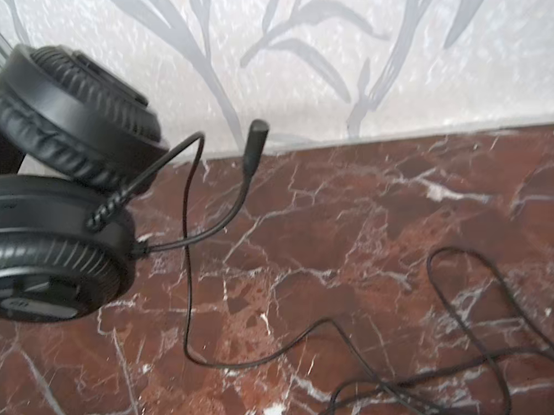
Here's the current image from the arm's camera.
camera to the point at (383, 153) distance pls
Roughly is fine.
Its depth is about 53 centimeters.
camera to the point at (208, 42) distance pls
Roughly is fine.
Its depth is about 58 centimeters.
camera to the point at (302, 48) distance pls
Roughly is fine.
Its depth is about 54 centimeters.
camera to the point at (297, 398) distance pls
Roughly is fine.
Its depth is about 34 centimeters.
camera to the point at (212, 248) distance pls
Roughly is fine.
Its depth is about 52 centimeters.
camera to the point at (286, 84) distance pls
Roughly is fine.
Its depth is about 58 centimeters.
